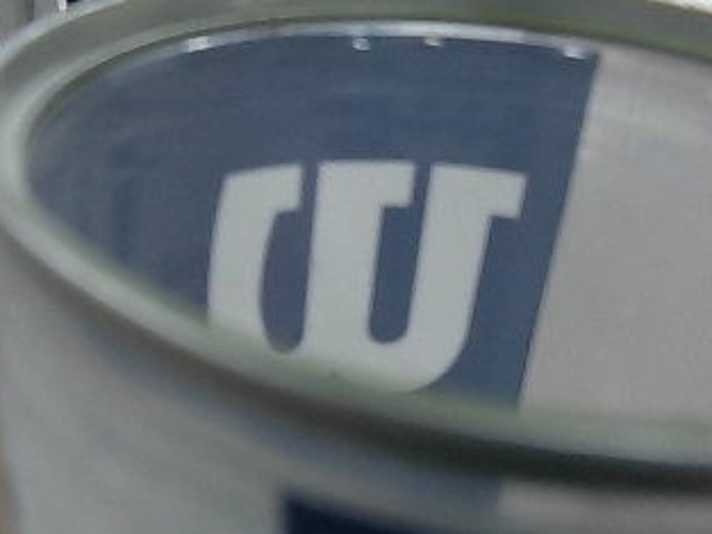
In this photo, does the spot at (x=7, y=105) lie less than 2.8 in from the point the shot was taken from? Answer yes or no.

no

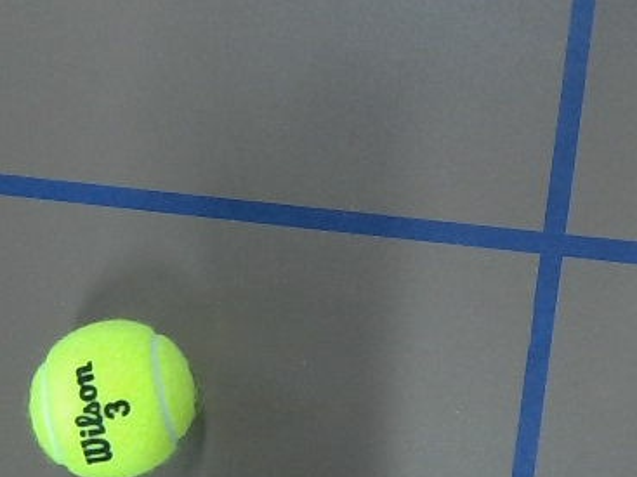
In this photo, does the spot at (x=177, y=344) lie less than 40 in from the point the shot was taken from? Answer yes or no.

yes

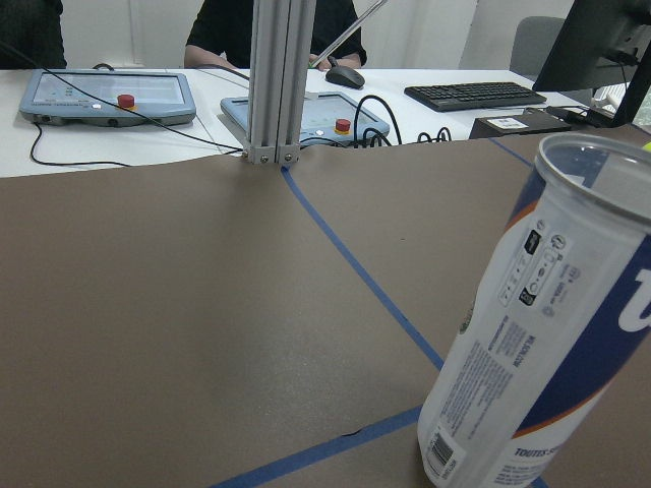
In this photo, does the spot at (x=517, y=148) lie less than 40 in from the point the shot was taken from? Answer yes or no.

yes

